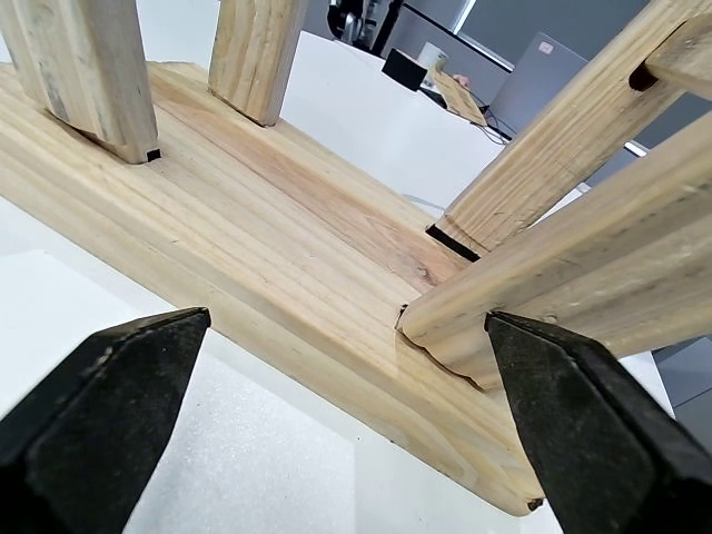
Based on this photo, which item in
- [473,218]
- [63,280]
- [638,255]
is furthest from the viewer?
[473,218]

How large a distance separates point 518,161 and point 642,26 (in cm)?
7.2

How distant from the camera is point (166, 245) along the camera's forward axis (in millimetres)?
117

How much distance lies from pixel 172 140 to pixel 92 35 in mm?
54

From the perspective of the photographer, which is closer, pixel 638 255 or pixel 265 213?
pixel 638 255

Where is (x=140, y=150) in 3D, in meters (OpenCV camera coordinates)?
(-0.083, -0.054, 0.130)

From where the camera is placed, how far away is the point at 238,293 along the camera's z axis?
118 mm

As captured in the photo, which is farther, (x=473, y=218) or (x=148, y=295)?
(x=473, y=218)

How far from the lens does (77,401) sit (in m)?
0.054

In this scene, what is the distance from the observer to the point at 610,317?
0.098 m

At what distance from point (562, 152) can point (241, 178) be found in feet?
0.543

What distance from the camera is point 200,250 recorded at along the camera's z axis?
4.63 inches

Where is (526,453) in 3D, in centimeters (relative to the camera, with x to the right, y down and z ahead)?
(3.9, 3.8, 7.8)

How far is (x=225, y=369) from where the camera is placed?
0.120m

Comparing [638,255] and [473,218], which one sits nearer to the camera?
[638,255]

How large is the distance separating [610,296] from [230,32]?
22.9cm

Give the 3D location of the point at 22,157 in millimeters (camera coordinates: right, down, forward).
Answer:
(-118, -47, 117)

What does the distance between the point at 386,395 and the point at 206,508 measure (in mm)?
64

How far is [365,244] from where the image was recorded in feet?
0.559

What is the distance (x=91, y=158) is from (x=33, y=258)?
0.134ft

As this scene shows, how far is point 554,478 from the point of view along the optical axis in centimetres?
6.7

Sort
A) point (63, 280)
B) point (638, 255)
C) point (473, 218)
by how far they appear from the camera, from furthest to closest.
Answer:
point (473, 218) > point (63, 280) > point (638, 255)

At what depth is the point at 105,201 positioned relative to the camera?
117mm
